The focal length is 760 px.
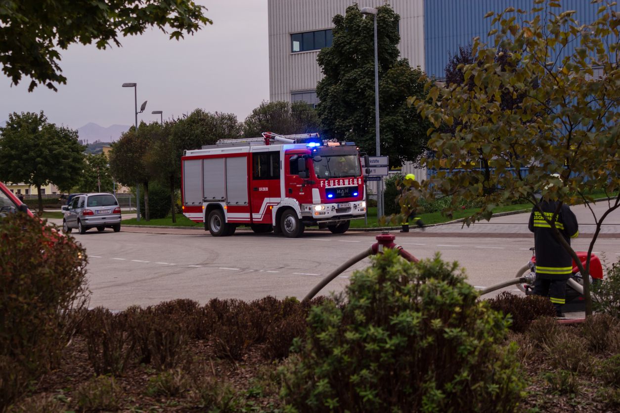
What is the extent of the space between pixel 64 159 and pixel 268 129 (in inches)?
1064

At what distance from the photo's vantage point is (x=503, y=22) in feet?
19.1

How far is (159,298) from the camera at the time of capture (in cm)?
1091

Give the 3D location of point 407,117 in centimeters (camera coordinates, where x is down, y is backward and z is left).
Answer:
(-393, -3338, -430)

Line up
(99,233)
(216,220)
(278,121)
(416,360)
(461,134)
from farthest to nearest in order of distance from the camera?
1. (278,121)
2. (99,233)
3. (216,220)
4. (461,134)
5. (416,360)

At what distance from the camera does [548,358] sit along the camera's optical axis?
498cm

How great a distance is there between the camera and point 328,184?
23.6 metres

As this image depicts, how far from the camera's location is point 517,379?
3199mm

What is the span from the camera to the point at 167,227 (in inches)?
1389

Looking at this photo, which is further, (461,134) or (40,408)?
(461,134)

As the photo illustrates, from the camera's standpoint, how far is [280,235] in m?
25.5

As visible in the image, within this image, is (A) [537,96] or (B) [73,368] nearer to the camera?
(B) [73,368]

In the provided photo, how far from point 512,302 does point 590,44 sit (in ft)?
7.04

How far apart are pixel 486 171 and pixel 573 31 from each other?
1.25 meters

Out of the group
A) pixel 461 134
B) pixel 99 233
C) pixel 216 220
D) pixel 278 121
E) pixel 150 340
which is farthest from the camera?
pixel 278 121

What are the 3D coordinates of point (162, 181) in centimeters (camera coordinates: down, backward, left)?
(-130, -3953, 766)

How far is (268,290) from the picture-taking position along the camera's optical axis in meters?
11.5

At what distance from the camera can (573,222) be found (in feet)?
25.2

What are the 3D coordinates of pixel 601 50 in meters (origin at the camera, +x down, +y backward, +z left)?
(-1.21, -5.87, -2.26)

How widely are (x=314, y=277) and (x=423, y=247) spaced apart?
5.99 meters

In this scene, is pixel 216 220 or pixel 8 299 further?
pixel 216 220

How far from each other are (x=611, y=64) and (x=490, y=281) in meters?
6.02

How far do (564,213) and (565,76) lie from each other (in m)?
2.15
